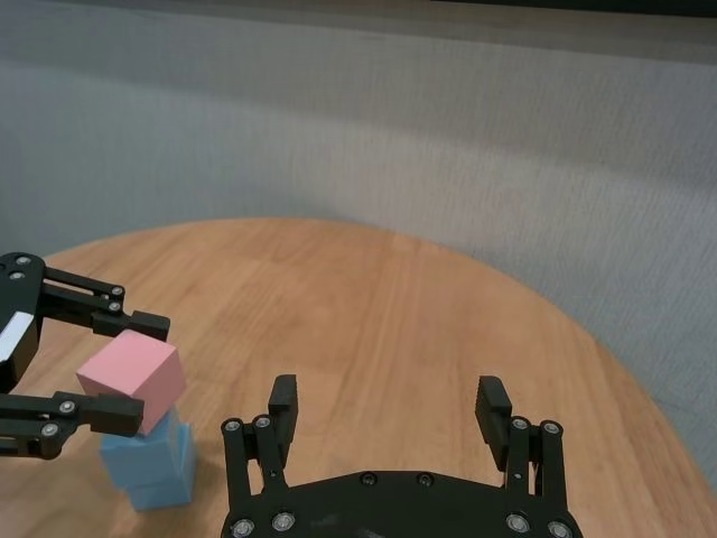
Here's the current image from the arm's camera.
Q: Compare the depth of the surface at (320, 519) and the surface at (372, 271); which is closer to the camera?
(a) the surface at (372, 271) (b) the surface at (320, 519)
A: b
Q: Compare the depth of the surface at (410, 150) and the surface at (173, 487); which is closer to the camera?
(a) the surface at (173, 487) (b) the surface at (410, 150)
A: a
Q: Compare the depth of the surface at (245, 66) and the surface at (31, 231); which is closer to the camera?
(a) the surface at (31, 231) (b) the surface at (245, 66)
A: b
Q: Give the depth of the surface at (708, 232) relative to the camera.
(a) 8.2 cm (b) 17.7 cm (c) 38.0 cm
A: c
